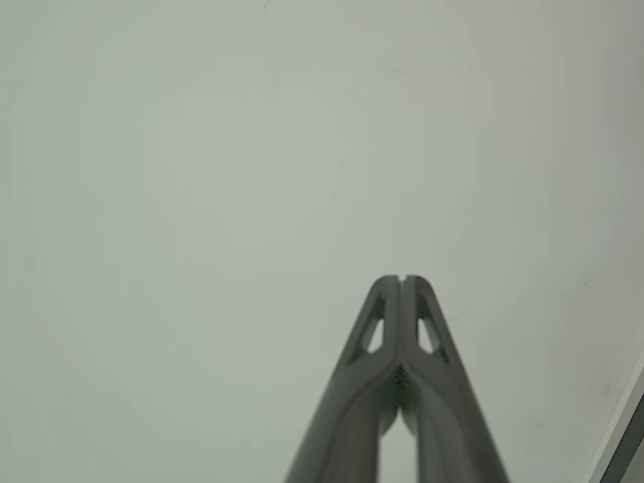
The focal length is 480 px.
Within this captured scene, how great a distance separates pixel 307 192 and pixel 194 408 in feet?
1.295

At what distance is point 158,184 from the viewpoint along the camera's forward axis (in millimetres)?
592

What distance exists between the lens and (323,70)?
1.672ft

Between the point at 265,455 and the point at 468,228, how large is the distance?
498 millimetres

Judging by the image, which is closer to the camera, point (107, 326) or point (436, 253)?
point (436, 253)

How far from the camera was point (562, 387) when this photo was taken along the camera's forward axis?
2.139 ft

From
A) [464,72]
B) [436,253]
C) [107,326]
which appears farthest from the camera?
[107,326]

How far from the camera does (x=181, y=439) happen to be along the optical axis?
0.781 metres

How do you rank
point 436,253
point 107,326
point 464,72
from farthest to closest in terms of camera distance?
point 107,326, point 436,253, point 464,72

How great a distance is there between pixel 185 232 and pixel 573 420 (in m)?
0.625

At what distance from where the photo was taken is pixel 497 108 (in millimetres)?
499

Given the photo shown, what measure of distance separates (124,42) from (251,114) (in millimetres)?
138

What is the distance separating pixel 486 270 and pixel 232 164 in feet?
1.086

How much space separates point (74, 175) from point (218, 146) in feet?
0.562

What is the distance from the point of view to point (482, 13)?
0.462 m

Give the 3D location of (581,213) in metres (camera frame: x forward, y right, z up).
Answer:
(0.536, 0.311, 0.035)

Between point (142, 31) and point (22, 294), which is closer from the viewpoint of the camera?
point (142, 31)

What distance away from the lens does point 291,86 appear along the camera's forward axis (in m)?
0.522

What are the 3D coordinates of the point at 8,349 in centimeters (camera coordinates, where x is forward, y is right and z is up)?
(72.6, -42.9, -15.1)

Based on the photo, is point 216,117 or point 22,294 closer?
point 216,117

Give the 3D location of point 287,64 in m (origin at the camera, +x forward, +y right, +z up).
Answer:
(0.512, -0.035, 0.182)

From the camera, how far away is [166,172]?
0.584 m

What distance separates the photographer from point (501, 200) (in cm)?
54.2
